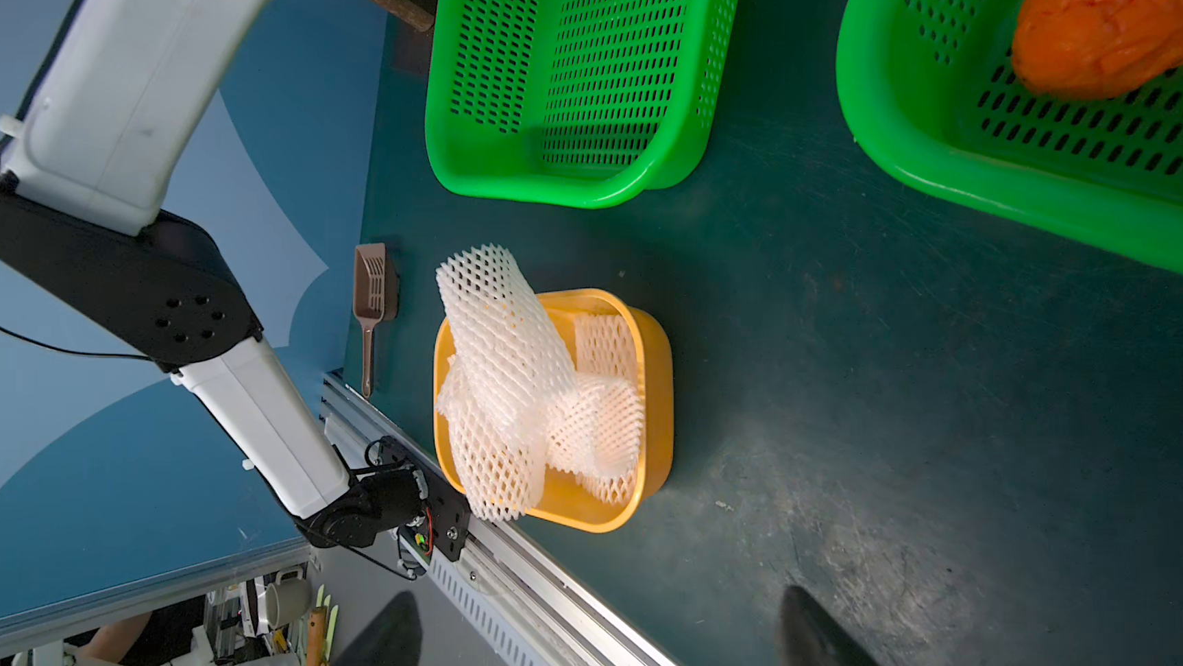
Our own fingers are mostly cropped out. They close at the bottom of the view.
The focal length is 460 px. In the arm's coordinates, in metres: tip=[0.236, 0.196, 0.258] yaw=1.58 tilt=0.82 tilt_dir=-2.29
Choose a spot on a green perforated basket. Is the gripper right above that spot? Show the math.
Green perforated basket: at (576, 64)
Where the gripper would land: (841, 463)
Offset right in the picture ≈ -0.208 m
Offset up in the picture ≈ 0.318 m
Picture right, in the arm's axes = (cos(yaw), sin(yaw)) = (cos(1.58), sin(1.58)) = (-0.009, 1.000)
Picture up, in the arm's axes = (-sin(yaw), cos(yaw)) = (-1.000, -0.009)
Move = offset right × picture right + offset up × picture up = -0.208 × (-0.009, 1.000) + 0.318 × (-1.000, -0.009) = (-0.316, -0.211) m
Goal = tip + move = (0.236, 0.196) + (-0.316, -0.211) = (-0.080, -0.015) m
Distance to move = √((-0.316)² + (-0.211)²) = 0.380 m
Lined up (within 0.02 m)? 0.380 ≥ 0.02, so no
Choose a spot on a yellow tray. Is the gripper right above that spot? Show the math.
Yellow tray: at (571, 507)
Where the gripper would land: (841, 463)
Offset right in the picture ≈ -0.180 m
Offset up in the picture ≈ -0.044 m
Picture right, in the arm's axes = (cos(yaw), sin(yaw)) = (cos(1.58), sin(1.58)) = (-0.009, 1.000)
Picture up, in the arm's axes = (-sin(yaw), cos(yaw)) = (-1.000, -0.009)
Move = offset right × picture right + offset up × picture up = -0.180 × (-0.009, 1.000) + (-0.044) × (-1.000, -0.009) = (0.046, -0.180) m
Goal = tip + move = (0.236, 0.196) + (0.046, -0.180) = (0.282, 0.016) m
Distance to move = √(0.046² + (-0.180)²) = 0.186 m
Lined up (within 0.02 m)? 0.186 ≥ 0.02, so no
